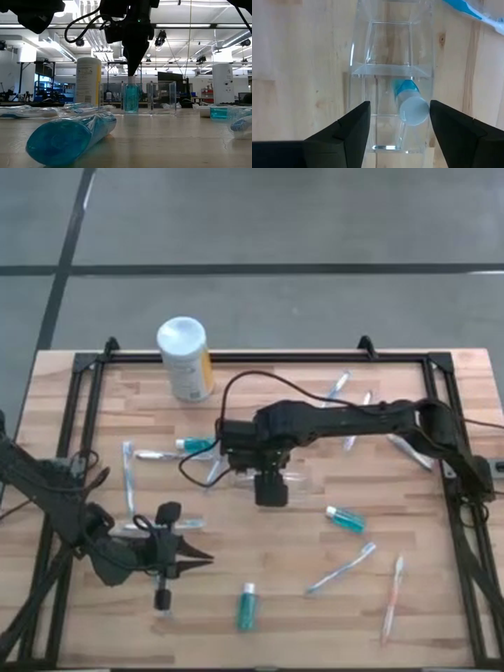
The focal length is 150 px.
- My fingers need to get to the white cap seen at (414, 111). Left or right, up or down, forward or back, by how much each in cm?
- 0.7 cm right; 0.1 cm down; 0.2 cm back.
